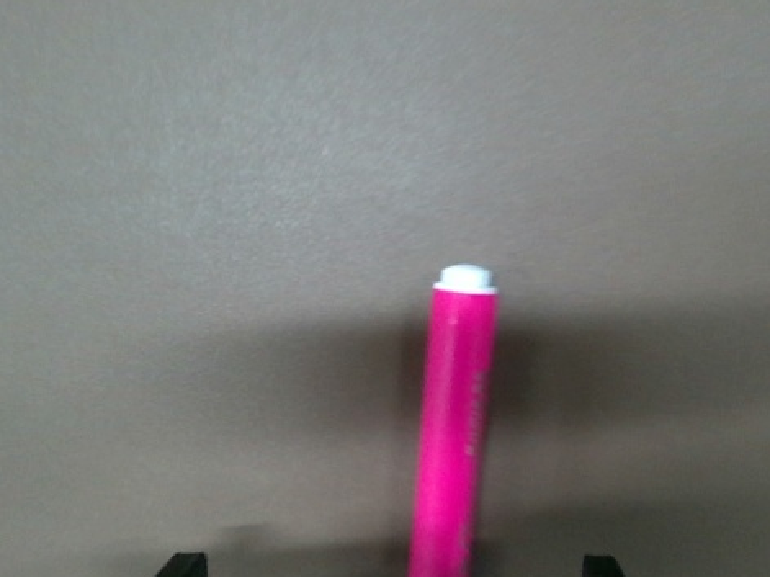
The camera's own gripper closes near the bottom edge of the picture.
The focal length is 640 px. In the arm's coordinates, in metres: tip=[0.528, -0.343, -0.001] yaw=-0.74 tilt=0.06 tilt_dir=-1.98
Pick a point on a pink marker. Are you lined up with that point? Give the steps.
Pink marker: pixel (450, 486)
Where the gripper would land: (397, 561)
Offset right in the image ≈ 0.013 m
Offset up in the image ≈ 0.026 m
Image right, in the arm's axes = (cos(yaw), sin(yaw)) = (cos(-0.74), sin(-0.74)) = (0.738, -0.674)
Image up, in the arm's axes = (-sin(yaw), cos(yaw)) = (0.674, 0.738)
Move = offset right · image right + offset up · image up = 0.013 · (0.738, -0.674) + 0.026 · (0.674, 0.738) = (0.027, 0.010) m
Target = tip + move = (0.528, -0.343) + (0.027, 0.010) = (0.555, -0.333) m
Length of the move = √(0.027² + 0.010²) = 0.029 m
Lined up (within 0.02 m)? 0.029 ≥ 0.02, so no
